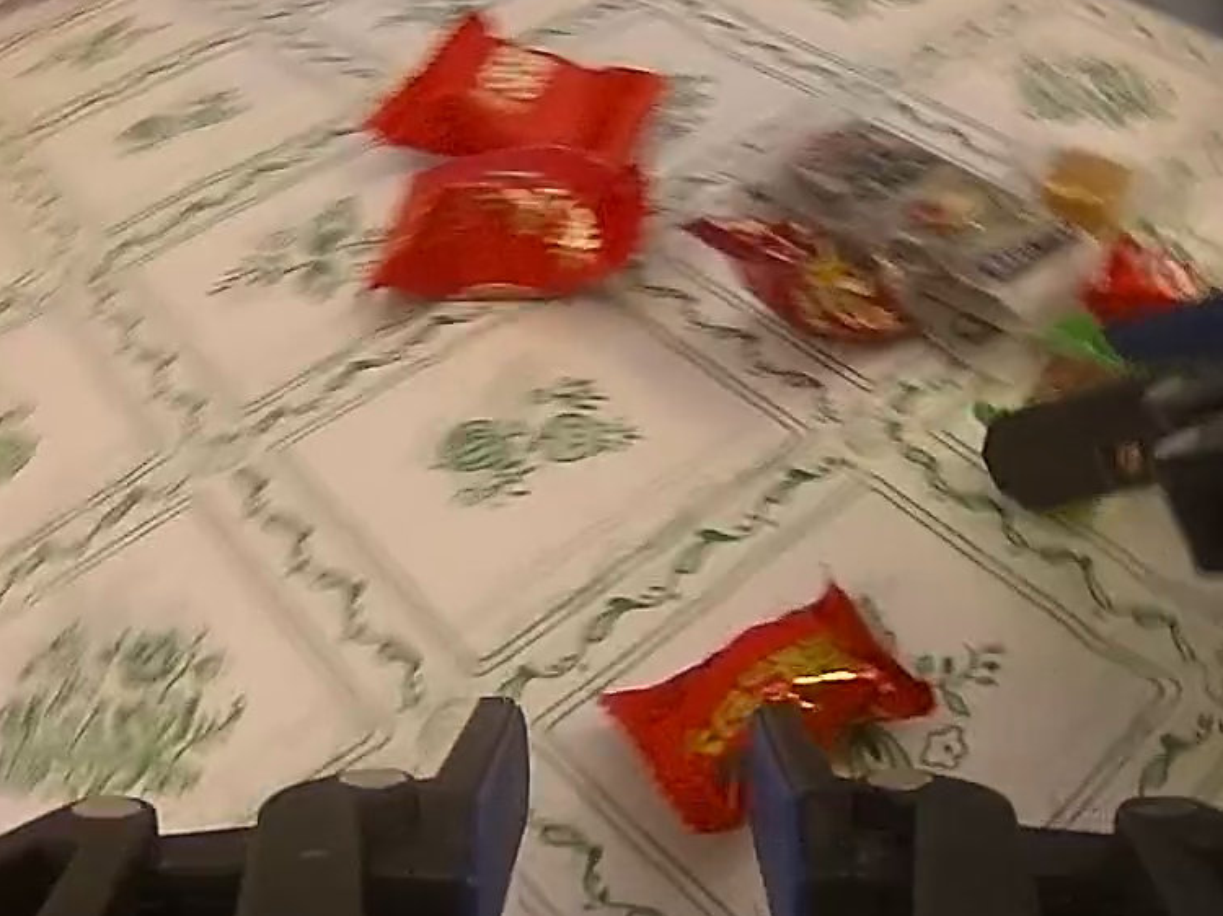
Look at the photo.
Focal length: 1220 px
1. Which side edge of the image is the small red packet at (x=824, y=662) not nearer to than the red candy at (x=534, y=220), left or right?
left
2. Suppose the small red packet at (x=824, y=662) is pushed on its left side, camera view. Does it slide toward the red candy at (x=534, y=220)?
no
